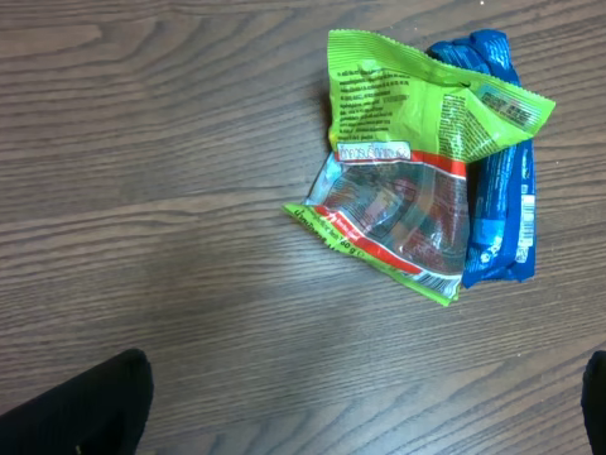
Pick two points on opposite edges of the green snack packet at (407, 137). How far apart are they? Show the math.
Actual span ≈ 12.7 cm
Edge pixels: (348, 253), (444, 65)
Span in the image = sqrt((444 - 348)^2 + (253 - 65)^2) = 211 px
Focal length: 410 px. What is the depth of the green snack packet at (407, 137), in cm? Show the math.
Distance = focal length * actual span / span in the image = 410 * 12.7 / 211 = 24.7 cm
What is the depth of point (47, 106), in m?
0.263
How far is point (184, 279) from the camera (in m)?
0.275
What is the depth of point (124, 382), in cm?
8.5
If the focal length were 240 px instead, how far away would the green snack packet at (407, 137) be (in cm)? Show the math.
Distance = focal length * actual span / span in the image = 240 * 12.7 / 211 = 14.4 cm
